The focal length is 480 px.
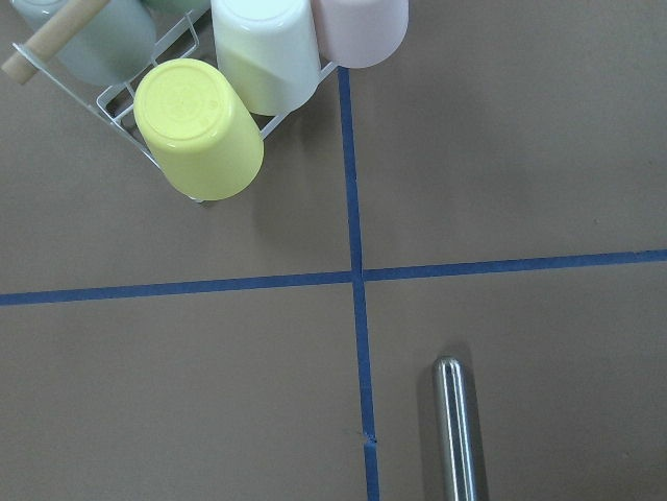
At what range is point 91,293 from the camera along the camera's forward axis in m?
0.42

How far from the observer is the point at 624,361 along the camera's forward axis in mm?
396

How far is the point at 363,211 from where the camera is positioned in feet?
1.38

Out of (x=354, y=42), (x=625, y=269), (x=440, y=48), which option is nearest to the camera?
(x=354, y=42)

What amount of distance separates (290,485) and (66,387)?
0.21 meters

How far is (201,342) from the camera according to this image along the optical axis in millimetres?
411

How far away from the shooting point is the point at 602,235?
40.9cm

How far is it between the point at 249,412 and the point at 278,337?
0.07 metres

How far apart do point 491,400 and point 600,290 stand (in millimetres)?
129

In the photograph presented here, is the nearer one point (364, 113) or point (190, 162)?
point (190, 162)

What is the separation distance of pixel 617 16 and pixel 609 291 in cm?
24.7

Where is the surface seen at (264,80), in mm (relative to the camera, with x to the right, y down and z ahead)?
(-46, -113, 317)

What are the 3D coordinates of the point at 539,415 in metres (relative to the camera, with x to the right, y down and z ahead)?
(0.167, 0.132, 0.394)

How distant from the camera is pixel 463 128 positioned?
0.42 metres

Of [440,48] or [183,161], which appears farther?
[440,48]

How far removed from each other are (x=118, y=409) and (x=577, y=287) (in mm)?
399

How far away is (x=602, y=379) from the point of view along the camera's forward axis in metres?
0.40

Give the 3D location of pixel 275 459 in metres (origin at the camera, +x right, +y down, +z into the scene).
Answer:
(-0.048, 0.169, 0.398)

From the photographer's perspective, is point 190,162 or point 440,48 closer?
point 190,162

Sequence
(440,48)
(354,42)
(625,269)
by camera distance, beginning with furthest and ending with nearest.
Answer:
(440,48), (625,269), (354,42)

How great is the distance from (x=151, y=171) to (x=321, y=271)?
0.18 meters

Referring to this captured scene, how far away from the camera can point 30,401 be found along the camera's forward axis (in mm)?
411

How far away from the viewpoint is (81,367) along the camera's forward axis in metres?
0.41
